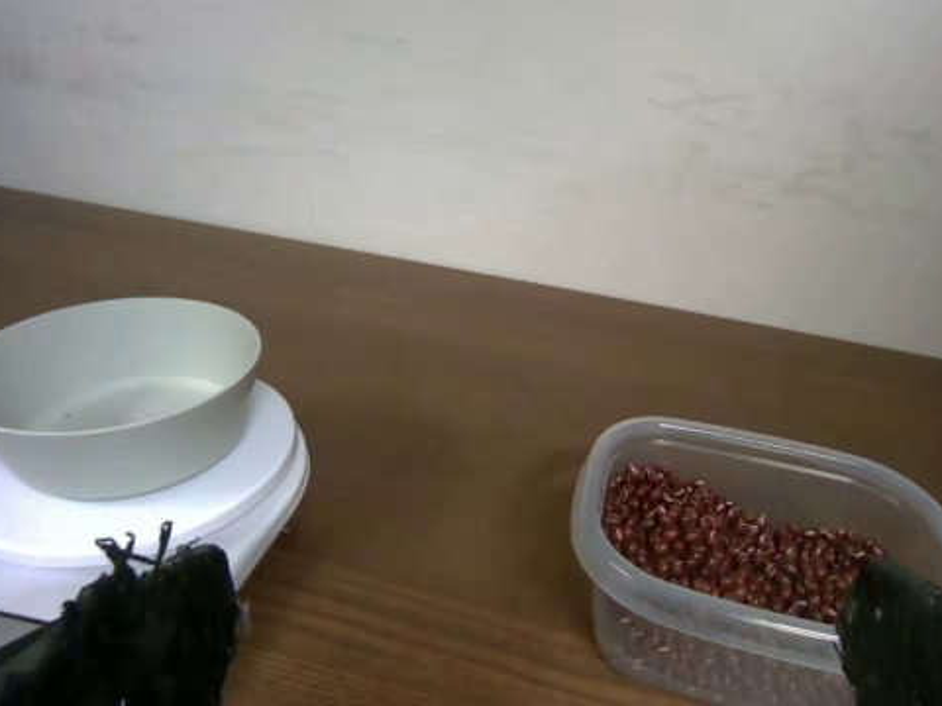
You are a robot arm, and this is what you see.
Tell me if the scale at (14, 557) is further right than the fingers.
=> No.
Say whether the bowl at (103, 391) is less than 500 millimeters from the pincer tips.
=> Yes.
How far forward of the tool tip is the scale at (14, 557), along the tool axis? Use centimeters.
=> The scale at (14, 557) is 12.1 centimeters ahead.
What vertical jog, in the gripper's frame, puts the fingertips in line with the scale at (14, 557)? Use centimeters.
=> You'd move 10.8 centimeters down.
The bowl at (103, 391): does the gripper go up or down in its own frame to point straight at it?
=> It's down.
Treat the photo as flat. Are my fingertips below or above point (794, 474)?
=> In the photo, the fingertips are below point (794, 474).
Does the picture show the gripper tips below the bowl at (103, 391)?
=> Yes.
